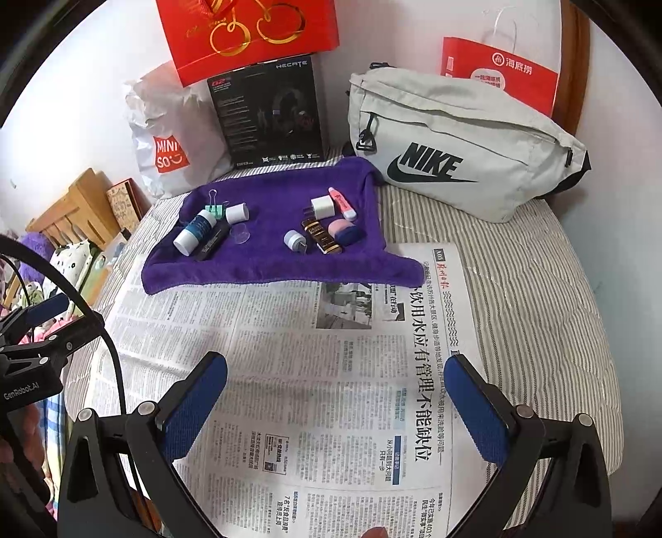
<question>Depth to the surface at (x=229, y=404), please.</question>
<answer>9 in</answer>
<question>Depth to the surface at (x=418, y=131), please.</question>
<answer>12 in</answer>
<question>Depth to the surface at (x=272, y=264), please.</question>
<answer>11 in</answer>
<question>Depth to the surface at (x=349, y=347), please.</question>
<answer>10 in</answer>
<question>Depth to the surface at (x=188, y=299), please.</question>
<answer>12 in</answer>
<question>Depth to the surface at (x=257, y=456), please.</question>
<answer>8 in</answer>
